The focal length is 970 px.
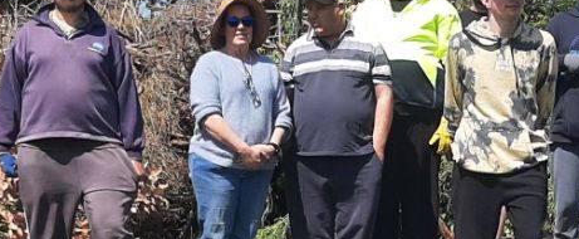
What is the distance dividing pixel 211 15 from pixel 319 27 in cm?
196

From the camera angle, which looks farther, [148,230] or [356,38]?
[148,230]

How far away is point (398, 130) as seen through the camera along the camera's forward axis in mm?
5781

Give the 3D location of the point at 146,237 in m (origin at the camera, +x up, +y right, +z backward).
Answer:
(-0.77, -0.94, -6.39)

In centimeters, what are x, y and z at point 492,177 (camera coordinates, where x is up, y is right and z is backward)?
(-26, 91, -437)

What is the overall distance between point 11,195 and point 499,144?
2907 millimetres

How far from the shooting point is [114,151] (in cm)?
491

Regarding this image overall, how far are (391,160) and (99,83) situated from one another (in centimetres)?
187

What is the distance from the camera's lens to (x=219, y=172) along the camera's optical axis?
5177 millimetres

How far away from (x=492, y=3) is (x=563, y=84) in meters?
1.32

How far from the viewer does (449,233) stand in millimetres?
6828

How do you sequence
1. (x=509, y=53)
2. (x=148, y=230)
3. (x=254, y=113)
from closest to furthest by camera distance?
1. (x=509, y=53)
2. (x=254, y=113)
3. (x=148, y=230)

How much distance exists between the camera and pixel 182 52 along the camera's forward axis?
692 centimetres

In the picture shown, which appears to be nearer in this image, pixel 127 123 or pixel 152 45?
pixel 127 123

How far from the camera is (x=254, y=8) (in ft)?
17.4

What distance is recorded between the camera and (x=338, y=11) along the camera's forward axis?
5337 millimetres

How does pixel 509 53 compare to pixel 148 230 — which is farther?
pixel 148 230

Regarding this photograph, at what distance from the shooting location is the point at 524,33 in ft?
14.6

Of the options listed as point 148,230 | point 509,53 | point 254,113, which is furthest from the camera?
point 148,230

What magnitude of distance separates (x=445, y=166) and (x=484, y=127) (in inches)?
122

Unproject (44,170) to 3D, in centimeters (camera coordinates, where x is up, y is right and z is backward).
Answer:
(-25, -121, -484)

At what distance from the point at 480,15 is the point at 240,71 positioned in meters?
1.65

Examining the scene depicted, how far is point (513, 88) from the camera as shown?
4.38m
